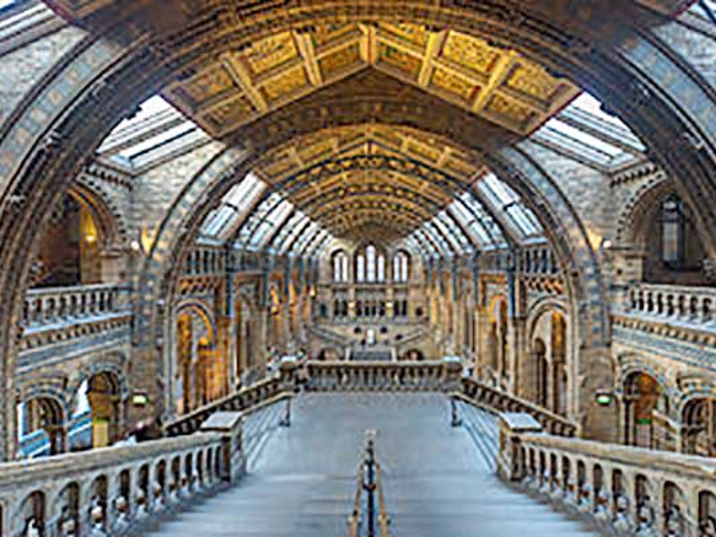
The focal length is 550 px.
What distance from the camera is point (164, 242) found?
15.0 meters

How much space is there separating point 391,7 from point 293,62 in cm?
374

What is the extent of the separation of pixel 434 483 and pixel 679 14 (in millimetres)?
7653

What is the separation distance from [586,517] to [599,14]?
6.83 m

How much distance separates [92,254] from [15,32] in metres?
9.20

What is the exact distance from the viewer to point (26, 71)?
26.8 feet

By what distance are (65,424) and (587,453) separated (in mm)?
11161

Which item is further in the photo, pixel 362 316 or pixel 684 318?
pixel 362 316

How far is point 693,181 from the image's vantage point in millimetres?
9222

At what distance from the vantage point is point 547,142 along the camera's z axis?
1430 centimetres

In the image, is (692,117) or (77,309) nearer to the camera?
(692,117)

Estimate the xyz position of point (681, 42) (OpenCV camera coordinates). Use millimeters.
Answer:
(4725, -3304, 7962)

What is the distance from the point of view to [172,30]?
8.40 m

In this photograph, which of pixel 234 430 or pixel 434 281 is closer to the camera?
pixel 234 430

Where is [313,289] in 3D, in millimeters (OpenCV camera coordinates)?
(-3643, 1714, 45660)

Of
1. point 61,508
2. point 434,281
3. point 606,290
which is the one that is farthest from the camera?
point 434,281

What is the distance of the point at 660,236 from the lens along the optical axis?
1683 centimetres

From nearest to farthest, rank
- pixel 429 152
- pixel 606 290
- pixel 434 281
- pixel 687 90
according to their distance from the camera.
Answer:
pixel 687 90 < pixel 606 290 < pixel 429 152 < pixel 434 281

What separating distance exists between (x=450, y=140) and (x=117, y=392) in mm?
10914

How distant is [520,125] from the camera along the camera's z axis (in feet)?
45.1

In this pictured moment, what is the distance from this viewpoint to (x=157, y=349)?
49.3ft

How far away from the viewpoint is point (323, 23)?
9.02 metres

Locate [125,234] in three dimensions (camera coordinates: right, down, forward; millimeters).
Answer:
(-6132, -905, 14748)
